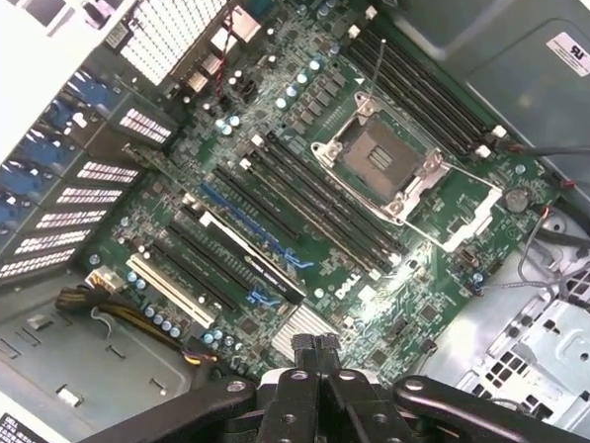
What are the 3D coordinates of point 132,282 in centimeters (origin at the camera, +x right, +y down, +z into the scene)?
(-13.6, 5.1, 32.7)

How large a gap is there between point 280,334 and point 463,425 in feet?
0.82

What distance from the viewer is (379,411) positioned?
87 millimetres

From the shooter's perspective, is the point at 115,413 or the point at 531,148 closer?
the point at 115,413

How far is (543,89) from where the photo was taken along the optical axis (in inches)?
10.36

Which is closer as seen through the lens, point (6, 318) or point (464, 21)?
point (6, 318)

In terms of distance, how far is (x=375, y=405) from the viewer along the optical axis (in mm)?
90

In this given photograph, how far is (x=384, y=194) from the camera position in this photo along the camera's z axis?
328 millimetres

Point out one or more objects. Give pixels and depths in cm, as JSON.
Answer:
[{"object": "motherboard", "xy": [312, 184], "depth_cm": 32.7}]

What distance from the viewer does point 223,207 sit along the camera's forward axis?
1.064 ft

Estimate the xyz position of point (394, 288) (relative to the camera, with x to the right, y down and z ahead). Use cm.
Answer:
(8.7, 5.8, 33.5)

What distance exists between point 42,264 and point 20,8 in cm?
19.7

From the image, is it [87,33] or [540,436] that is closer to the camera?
[540,436]

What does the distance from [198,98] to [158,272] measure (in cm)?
14.6

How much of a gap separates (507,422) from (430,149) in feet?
0.91

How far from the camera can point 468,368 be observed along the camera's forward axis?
1.175 ft

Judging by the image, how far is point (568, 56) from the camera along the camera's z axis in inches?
8.85

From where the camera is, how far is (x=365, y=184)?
1.078ft
